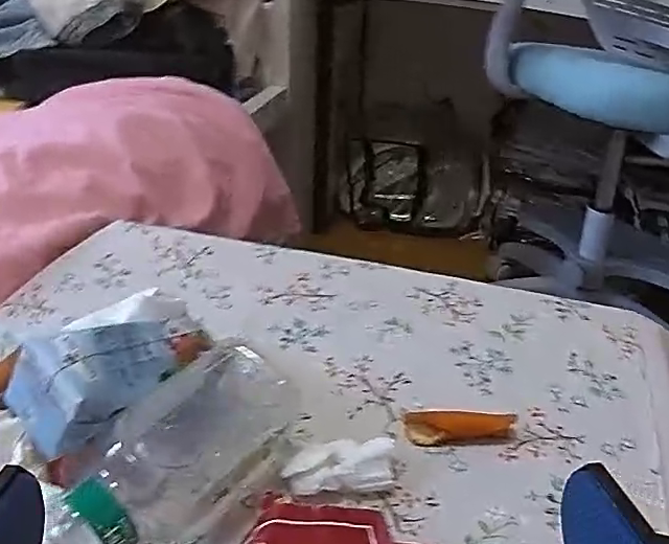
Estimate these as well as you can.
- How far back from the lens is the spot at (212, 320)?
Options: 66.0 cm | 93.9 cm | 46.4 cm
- 46.4 cm
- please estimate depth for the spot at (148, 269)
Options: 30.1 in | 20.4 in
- 20.4 in
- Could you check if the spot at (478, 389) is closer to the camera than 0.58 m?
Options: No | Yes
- Yes
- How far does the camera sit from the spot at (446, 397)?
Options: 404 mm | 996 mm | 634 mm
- 404 mm
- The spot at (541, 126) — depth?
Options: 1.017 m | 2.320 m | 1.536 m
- 1.536 m
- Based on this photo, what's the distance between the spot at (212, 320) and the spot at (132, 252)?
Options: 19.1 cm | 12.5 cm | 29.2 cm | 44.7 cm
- 12.5 cm
